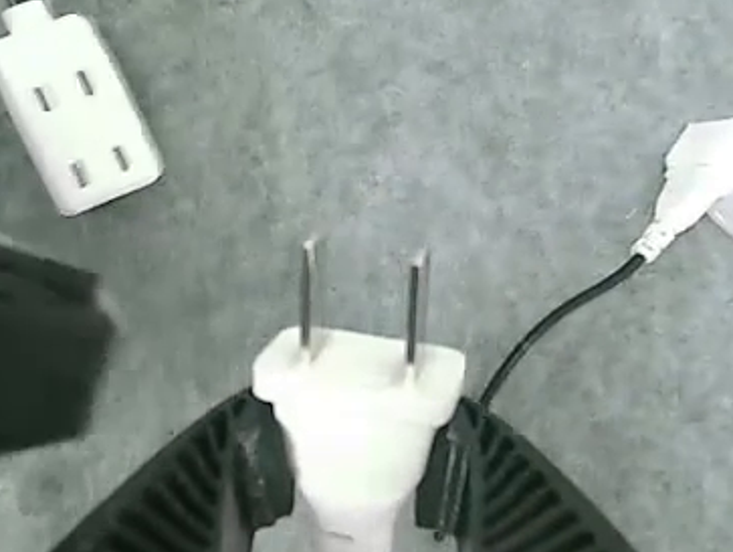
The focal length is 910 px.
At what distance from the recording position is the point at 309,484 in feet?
0.404

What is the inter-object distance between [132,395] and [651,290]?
0.610ft

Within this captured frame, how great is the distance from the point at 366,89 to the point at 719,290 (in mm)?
157

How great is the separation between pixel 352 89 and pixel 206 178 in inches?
2.15

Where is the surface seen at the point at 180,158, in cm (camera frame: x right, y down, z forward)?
(-5.6, -3.5, 27.8)

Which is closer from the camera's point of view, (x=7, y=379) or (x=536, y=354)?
(x=7, y=379)

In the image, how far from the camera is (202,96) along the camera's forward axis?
27.9cm

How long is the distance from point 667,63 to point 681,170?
1.64 inches

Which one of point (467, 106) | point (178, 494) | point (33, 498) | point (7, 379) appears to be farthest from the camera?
point (467, 106)

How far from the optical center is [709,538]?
0.347 meters

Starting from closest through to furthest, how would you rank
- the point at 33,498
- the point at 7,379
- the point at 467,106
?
the point at 7,379 < the point at 33,498 < the point at 467,106

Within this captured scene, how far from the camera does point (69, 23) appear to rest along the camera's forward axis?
0.252m

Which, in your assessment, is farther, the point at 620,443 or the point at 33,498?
the point at 620,443

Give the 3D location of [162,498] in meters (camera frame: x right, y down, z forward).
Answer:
(-0.023, 0.025, 0.105)

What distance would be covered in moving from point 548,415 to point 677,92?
0.128 meters

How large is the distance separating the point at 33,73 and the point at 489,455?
0.186 metres

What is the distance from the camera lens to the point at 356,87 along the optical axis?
0.960 feet

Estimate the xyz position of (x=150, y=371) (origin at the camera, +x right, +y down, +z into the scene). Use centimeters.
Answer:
(-6.5, 2.9, 27.9)

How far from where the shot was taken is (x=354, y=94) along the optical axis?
0.293 metres

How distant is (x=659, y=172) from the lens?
12.98 inches

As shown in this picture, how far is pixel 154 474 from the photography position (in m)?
0.109

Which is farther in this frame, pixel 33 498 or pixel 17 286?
pixel 33 498

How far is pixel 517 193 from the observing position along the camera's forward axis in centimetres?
31.3
